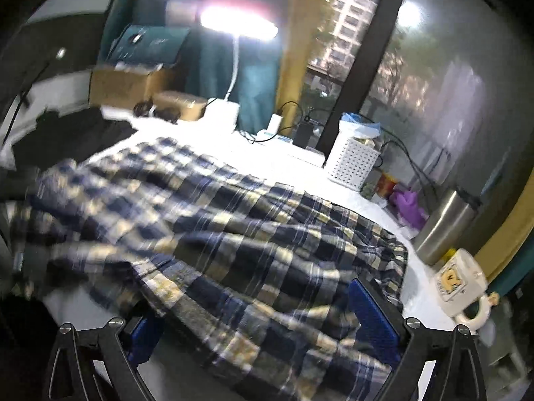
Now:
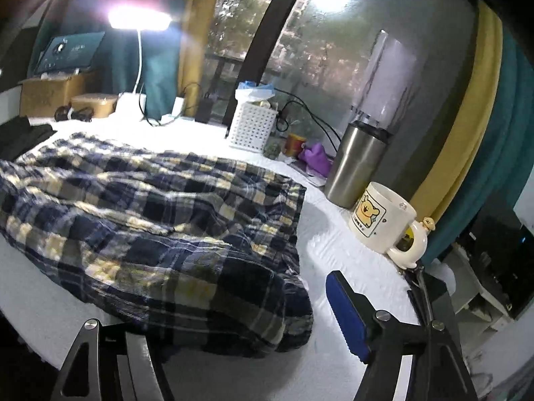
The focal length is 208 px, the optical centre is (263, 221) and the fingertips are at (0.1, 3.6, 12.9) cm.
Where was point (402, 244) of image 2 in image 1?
[468, 309]
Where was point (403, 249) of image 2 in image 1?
[468, 315]
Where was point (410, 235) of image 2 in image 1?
[477, 304]
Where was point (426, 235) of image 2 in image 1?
[489, 308]
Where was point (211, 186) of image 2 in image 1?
[340, 250]
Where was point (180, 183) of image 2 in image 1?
[313, 244]
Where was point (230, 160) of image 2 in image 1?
[343, 208]
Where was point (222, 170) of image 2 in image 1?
[340, 224]
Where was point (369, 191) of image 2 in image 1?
[456, 260]
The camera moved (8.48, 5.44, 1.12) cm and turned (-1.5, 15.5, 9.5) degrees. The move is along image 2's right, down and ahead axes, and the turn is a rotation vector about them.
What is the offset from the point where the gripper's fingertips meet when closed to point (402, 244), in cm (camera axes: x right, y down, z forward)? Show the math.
Match in image 1: (468, 309)
Lens distortion: too large to triangulate
Depth by eye ~ 26.6 cm
Right of the camera ~ 21.3 cm
Down from the camera ~ 3.5 cm
Offset = (right, down, depth) - fingertips = (21.3, 3.5, 26.6) - (0.1, 3.6, 12.9) = (21.2, -0.1, 13.7) cm
Would the fingertips close on that exact spot? no
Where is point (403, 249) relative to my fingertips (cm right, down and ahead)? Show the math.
Match in image 1: (468, 315)
Lens distortion: too large to triangulate
Depth by eye ~ 26.3 cm
Right of the camera ~ 21.3 cm
Down from the camera ~ 4.3 cm
Offset = (right, down, depth) - fingertips = (21.3, 4.3, 26.3) - (0.1, 3.6, 12.9) = (21.2, 0.7, 13.4) cm
Would the fingertips close on that exact spot? no
